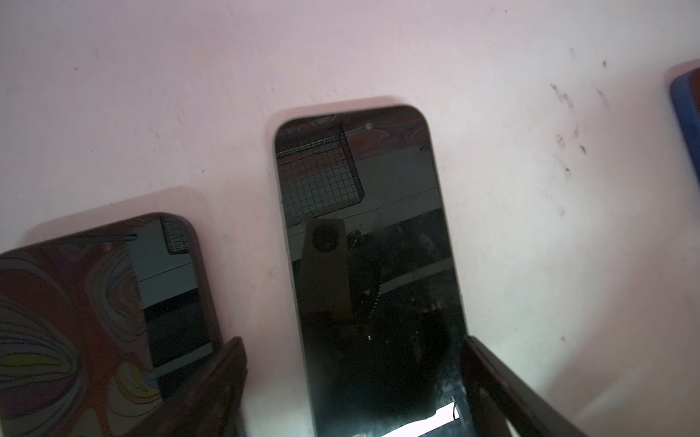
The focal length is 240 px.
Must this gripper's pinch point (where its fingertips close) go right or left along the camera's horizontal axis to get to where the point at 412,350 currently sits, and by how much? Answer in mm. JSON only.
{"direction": "right", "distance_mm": 26}

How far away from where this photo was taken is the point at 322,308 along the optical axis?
0.10 metres

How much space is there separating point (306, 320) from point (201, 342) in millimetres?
40

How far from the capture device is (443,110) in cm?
12.7

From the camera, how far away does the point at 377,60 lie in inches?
4.95

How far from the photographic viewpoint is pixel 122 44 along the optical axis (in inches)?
4.31

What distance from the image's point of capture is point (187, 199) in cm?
10.6

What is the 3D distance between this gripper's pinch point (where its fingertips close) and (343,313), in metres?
0.01

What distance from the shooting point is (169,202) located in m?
0.10

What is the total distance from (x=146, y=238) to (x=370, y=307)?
0.09 meters

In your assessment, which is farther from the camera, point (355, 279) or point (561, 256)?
point (561, 256)

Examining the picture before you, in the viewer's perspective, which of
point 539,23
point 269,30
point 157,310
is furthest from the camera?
point 539,23

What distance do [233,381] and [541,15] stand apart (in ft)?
0.76

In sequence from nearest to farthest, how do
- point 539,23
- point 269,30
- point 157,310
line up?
point 157,310, point 269,30, point 539,23

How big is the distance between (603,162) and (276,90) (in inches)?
7.13

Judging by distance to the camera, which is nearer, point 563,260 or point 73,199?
point 73,199

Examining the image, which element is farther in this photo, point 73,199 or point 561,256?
point 561,256

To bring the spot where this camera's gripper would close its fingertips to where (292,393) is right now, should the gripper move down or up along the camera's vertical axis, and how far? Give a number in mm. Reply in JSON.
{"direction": "down", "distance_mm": 20}

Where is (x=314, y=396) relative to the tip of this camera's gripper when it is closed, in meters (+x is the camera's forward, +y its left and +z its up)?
(0.005, 0.015, -0.020)

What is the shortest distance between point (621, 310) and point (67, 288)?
25.2 cm

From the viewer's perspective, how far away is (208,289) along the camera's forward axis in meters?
0.10

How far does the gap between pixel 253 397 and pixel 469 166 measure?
14.0 centimetres

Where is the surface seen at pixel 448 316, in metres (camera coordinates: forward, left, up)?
(0.109, -0.044, -0.043)

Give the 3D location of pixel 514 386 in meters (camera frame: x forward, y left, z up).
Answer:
(0.069, -0.046, -0.046)

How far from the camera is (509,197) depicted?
12.7cm

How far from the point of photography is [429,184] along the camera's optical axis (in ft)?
0.38

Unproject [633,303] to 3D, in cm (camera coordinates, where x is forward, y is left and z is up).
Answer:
(13.0, -15.0, -4.4)
